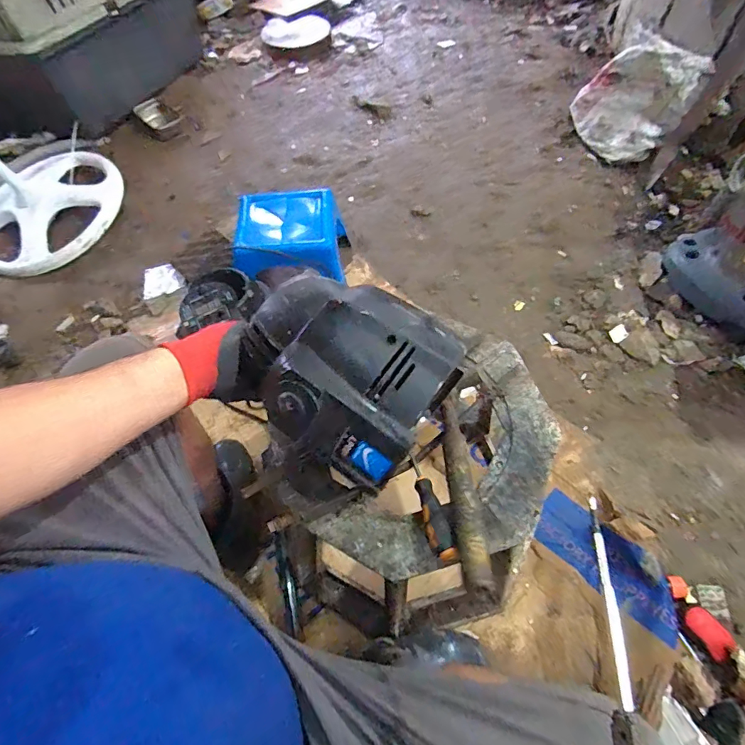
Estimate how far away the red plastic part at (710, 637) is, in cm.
74.7
